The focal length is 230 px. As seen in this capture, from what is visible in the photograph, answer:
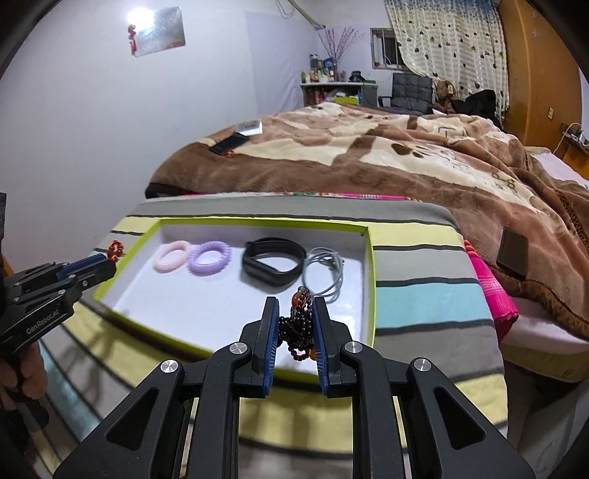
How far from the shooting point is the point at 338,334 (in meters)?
0.084

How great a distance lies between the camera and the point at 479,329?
0.464 feet

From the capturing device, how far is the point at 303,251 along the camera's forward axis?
22.7 centimetres

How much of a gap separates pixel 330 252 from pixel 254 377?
17.0cm

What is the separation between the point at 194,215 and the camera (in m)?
0.335

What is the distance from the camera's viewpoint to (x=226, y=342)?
17.1cm

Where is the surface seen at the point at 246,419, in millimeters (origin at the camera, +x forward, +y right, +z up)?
(122, -33, -120)

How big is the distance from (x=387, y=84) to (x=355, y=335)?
104.63 inches

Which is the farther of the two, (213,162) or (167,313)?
(213,162)

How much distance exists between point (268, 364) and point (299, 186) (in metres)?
0.451

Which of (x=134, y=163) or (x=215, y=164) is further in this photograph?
(x=134, y=163)

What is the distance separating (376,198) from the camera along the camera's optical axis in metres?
0.316

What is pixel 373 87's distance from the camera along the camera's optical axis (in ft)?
6.048

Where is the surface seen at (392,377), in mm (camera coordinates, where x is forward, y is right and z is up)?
(61, 33, -43)

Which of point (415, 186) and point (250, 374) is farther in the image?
point (415, 186)

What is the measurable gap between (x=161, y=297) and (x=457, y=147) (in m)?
1.022

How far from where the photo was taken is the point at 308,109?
120.2 cm

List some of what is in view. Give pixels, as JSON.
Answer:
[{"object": "dark beaded bracelet", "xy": [299, 324]}, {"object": "pink cloth", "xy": [493, 295]}]
